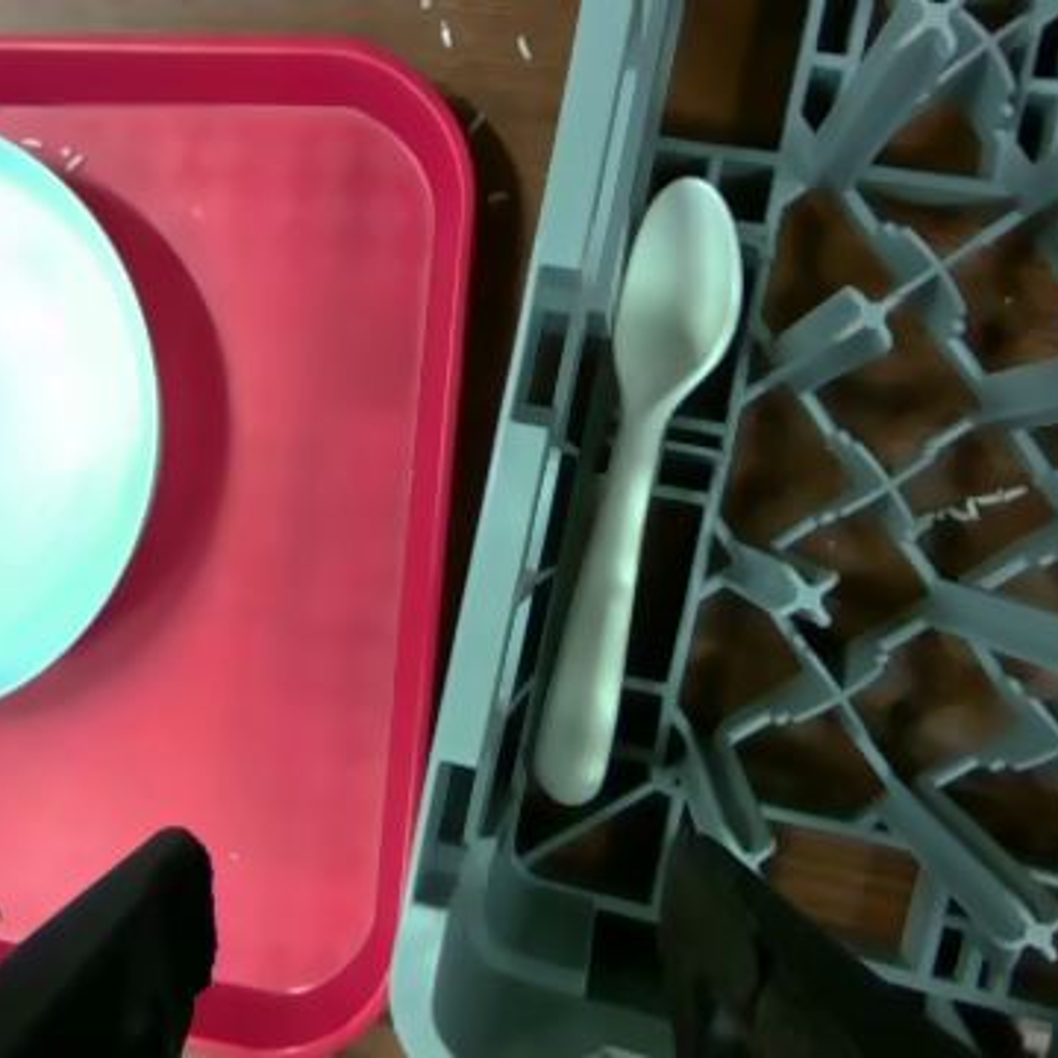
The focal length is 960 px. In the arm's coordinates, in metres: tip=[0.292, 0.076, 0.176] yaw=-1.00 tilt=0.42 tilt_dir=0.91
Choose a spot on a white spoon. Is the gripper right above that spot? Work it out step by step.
White spoon: at (680, 310)
Going straight down, the gripper lands at: (501, 697)
Error right in the image ≈ 0.038 m
Error up in the image ≈ 0.084 m
Image right, in the arm's axes = (cos(yaw), sin(yaw)) = (cos(-1.00), sin(-1.00)) = (0.540, -0.841)
Image up, in the arm's axes = (-sin(yaw), cos(yaw)) = (0.841, 0.540)
Move = error right * image right + error up * image up = 0.038 * (0.540, -0.841) + 0.084 * (0.841, 0.540) = (0.091, 0.013) m
Target = tip + move = (0.292, 0.076) + (0.091, 0.013) = (0.383, 0.089) m
Length of the move = sqrt(0.091^2 + 0.013^2) = 0.092 m
Lined up (within 0.02 m)? 0.092 >= 0.02, so no
